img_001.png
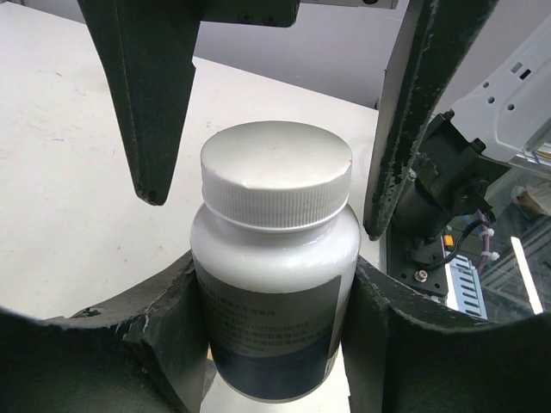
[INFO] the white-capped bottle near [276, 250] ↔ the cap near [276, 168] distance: 2.0 centimetres
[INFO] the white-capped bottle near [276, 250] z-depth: 8.2 centimetres
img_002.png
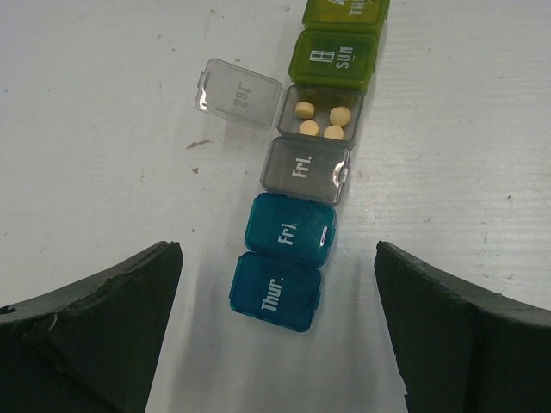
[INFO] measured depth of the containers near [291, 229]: 15.4 centimetres
